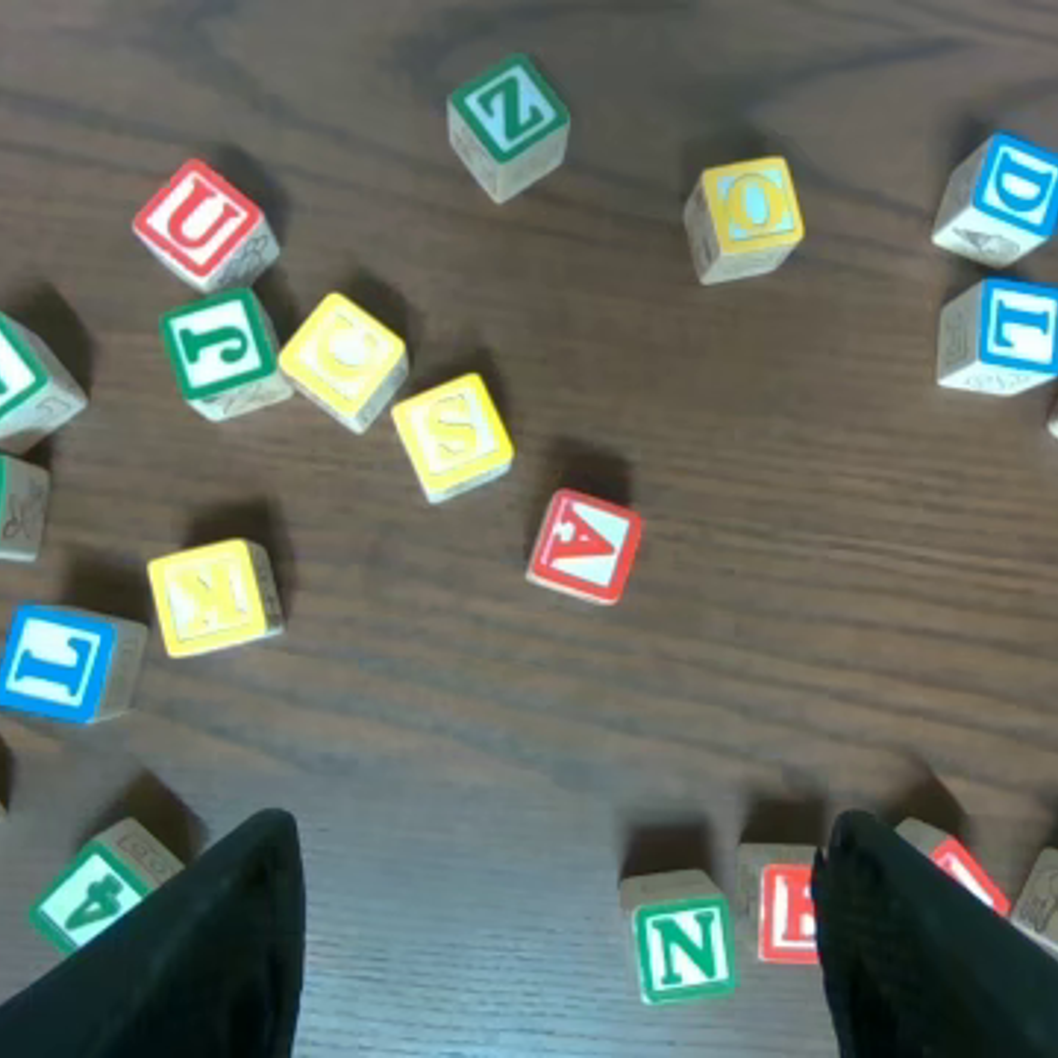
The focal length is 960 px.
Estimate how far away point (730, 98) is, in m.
0.348
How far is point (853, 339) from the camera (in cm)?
34.3
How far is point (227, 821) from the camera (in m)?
0.310
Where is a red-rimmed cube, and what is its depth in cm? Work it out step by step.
Pixel: (583, 545)
Opposite edges: (539, 532), (634, 564)
Apparent size = sqrt((634 - 539)^2 + (564 - 532)^2) = 100 px
True size ≈ 3.1 cm
Distance = focal length * true size / apparent size = 960 * 3.1 / 100 = 29.8 cm
